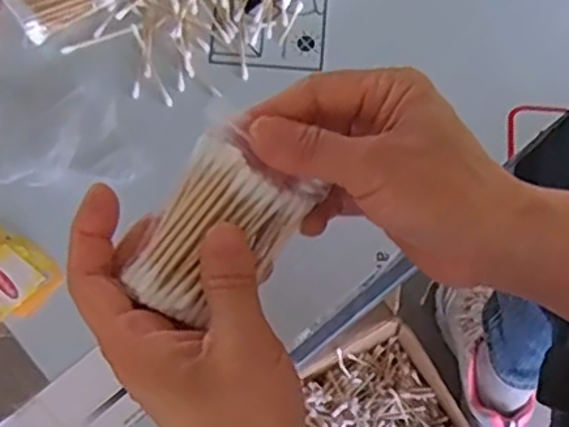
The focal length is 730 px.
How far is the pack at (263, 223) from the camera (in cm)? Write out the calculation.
Endpoints: (242, 140), (135, 303)
Real span ≈ 8.5 cm
Apparent span = √((242 - 135)² + (303 - 140)²) = 195 px
Depth = focal length · real span / apparent span = 730 · 8.5 / 195 = 31.8 cm
